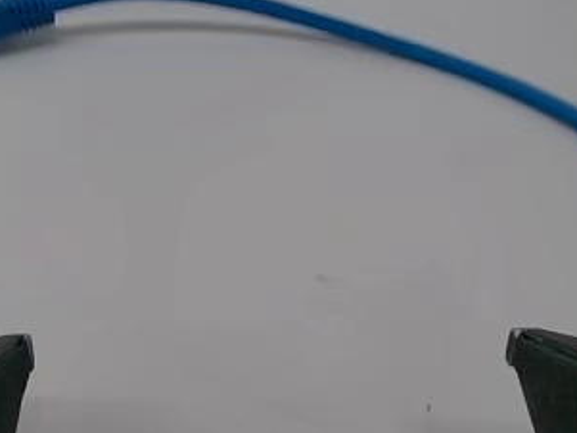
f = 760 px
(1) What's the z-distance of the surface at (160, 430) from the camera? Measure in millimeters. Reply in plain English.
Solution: The camera sees the surface at (160, 430) at a depth of 120 millimetres.
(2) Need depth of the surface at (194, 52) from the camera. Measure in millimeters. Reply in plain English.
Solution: From where the picture was taken, the surface at (194, 52) is about 211 millimetres away.
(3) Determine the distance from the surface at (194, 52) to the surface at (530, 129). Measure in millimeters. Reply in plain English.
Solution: Going straight from the surface at (194, 52) to the surface at (530, 129) covers 96 millimetres.
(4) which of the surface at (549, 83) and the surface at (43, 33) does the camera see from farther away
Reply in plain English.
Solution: Between the surface at (549, 83) and the surface at (43, 33), the more distant from the lens is the surface at (549, 83).
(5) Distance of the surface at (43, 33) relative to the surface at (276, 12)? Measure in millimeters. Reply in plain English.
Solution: The segment joining the surface at (276, 12) and the surface at (43, 33) has a length of 65 millimetres.
